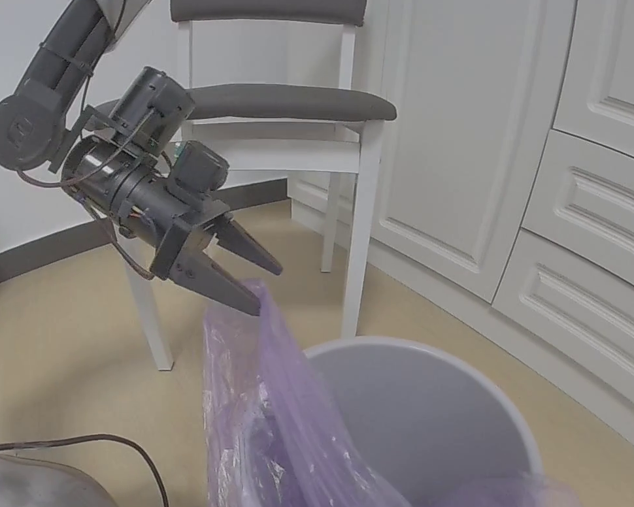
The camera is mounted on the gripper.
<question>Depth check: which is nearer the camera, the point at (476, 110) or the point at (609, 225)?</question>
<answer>The point at (609, 225).</answer>
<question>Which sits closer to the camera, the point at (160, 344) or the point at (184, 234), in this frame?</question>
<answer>The point at (184, 234).</answer>
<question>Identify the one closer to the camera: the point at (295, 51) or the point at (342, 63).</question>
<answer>The point at (342, 63).</answer>
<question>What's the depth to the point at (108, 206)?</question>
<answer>0.255m.</answer>
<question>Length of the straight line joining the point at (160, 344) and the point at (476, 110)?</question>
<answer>0.716m.</answer>
